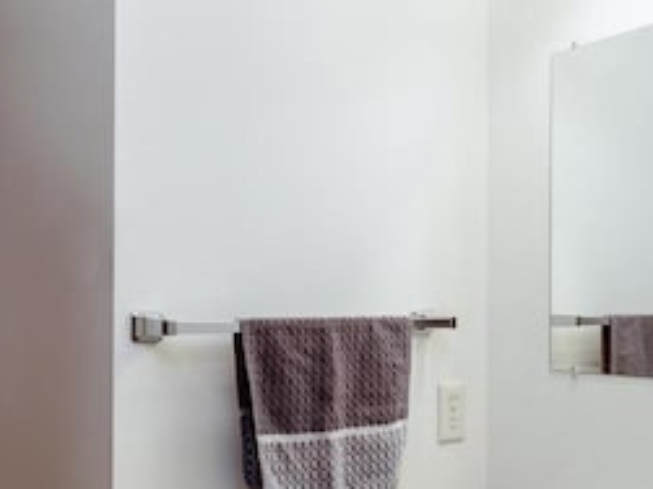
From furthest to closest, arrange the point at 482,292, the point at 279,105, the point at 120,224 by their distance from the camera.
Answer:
the point at 482,292 > the point at 279,105 > the point at 120,224

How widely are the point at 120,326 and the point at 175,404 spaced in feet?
0.54

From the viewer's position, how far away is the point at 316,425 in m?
1.30

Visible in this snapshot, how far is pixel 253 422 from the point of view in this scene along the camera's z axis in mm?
1238

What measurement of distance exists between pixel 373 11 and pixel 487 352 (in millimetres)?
715

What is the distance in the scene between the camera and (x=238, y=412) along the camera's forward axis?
1302mm

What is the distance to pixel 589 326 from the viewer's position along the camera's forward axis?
5.03 ft

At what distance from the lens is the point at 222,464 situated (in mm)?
1280

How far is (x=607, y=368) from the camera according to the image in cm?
150

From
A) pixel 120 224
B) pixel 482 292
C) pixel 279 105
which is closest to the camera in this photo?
pixel 120 224

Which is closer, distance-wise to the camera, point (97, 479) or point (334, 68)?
point (97, 479)

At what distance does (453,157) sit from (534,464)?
62 cm

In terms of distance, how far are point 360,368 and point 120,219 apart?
490 mm

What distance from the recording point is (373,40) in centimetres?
154

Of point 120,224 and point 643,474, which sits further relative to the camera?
point 643,474

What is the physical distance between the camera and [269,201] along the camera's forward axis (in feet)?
4.48

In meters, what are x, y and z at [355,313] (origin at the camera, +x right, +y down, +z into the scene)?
(0.05, 0.13, 1.48)

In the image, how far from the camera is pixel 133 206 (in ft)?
3.92

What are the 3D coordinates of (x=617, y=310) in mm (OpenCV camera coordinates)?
(505, 123, 1505)

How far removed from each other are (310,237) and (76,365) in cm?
46

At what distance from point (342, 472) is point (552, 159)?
0.72 metres

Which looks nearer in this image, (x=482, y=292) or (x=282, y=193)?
(x=282, y=193)

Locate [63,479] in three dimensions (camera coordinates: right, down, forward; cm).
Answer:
(-45, 41, 129)
